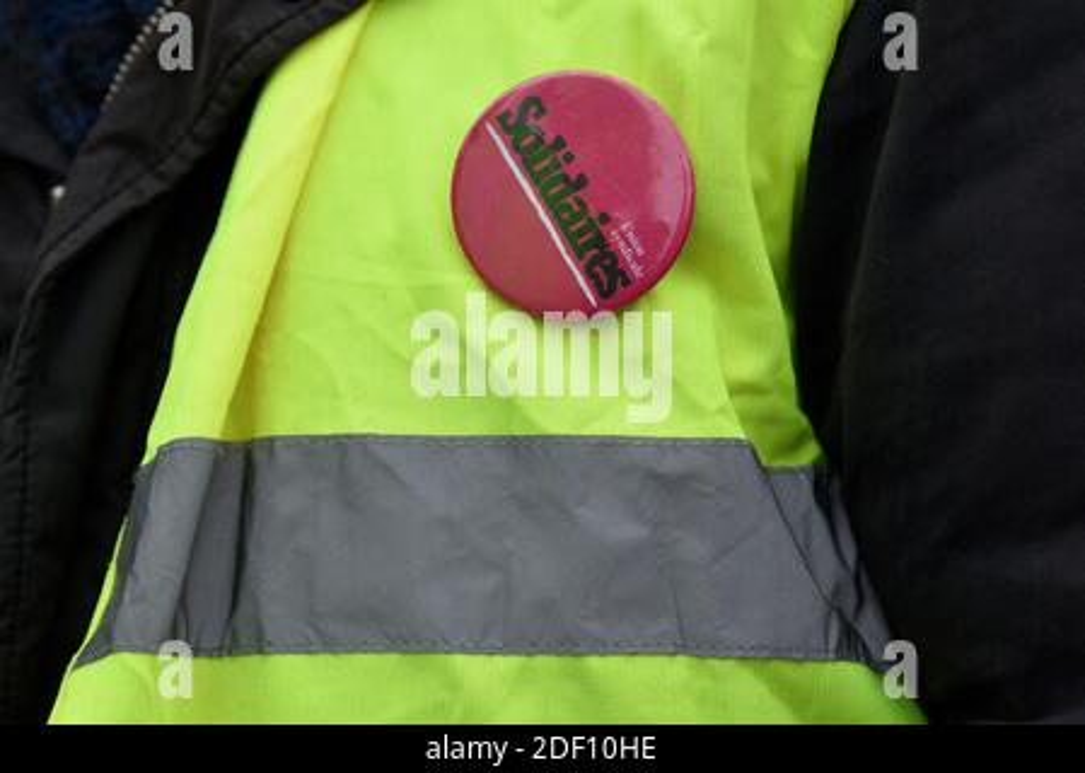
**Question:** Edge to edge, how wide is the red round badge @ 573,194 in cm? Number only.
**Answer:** 5.7

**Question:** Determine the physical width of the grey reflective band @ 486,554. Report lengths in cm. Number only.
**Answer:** 4.7

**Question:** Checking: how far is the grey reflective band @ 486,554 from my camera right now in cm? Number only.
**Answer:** 46.9

